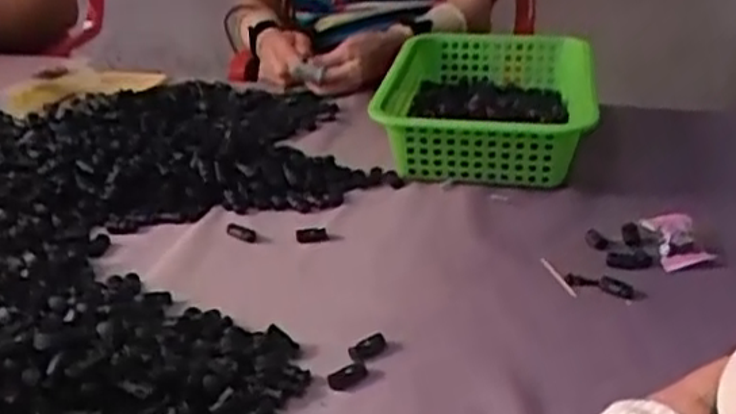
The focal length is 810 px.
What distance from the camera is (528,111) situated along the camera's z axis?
914mm

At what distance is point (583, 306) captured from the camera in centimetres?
64.1

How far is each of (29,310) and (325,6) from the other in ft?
2.848

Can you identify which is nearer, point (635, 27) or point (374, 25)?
point (374, 25)

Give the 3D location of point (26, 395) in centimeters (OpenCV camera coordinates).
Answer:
(-20.0, 11.0, 47.3)

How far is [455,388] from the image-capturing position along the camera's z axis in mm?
538

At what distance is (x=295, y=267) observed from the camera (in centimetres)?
68.9

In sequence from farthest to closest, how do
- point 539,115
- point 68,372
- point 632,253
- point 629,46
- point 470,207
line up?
1. point 629,46
2. point 539,115
3. point 470,207
4. point 632,253
5. point 68,372

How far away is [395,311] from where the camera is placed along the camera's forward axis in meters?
0.629

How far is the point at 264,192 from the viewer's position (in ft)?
2.614

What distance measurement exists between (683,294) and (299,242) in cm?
32.6

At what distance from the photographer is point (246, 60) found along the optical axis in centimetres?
125.4

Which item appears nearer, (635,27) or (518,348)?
(518,348)

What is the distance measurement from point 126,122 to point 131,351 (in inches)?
14.76

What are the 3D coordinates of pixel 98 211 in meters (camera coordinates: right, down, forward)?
(-0.257, 0.005, 0.772)

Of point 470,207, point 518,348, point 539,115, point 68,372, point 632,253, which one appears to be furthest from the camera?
point 539,115

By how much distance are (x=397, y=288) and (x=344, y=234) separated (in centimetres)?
10.8

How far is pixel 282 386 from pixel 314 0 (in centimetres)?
88.2

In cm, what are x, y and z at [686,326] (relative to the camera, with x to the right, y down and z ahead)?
(25.1, 9.4, 64.2)

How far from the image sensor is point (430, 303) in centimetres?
64.5

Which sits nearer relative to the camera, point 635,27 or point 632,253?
point 632,253

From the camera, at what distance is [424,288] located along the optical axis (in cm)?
65.7

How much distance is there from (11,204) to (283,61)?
0.430m
